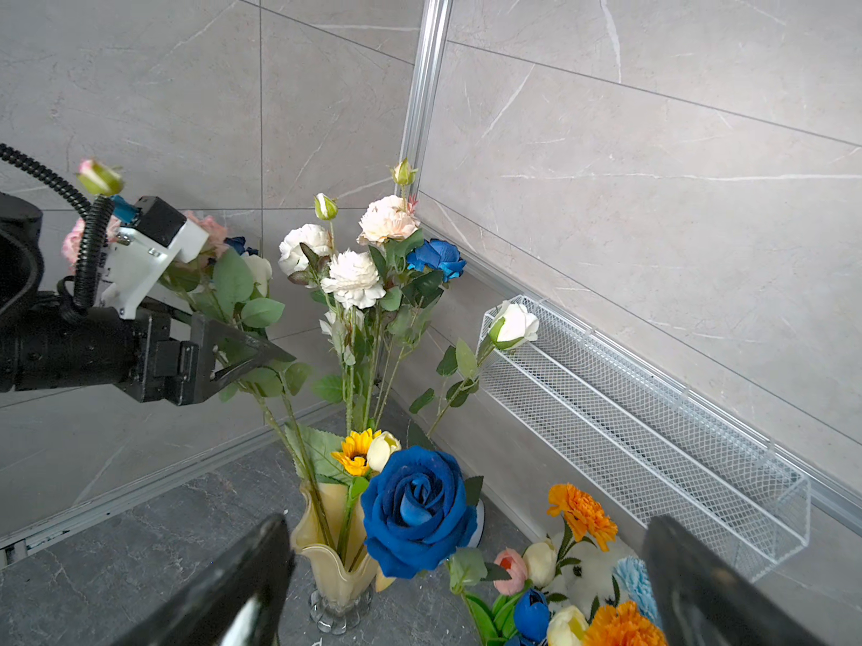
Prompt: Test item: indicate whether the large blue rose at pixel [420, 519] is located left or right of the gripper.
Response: Left.

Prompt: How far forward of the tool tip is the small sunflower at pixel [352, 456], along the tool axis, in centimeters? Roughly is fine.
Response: Approx. 28 centimeters.

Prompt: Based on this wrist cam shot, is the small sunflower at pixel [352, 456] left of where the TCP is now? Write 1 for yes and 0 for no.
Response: 1

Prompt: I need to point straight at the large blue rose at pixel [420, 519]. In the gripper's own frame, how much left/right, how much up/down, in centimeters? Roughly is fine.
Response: 3 centimeters left, 10 centimeters down.

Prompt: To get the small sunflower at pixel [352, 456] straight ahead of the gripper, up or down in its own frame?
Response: Down.

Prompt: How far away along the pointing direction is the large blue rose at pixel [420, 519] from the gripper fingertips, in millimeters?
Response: Approx. 77 millimeters.

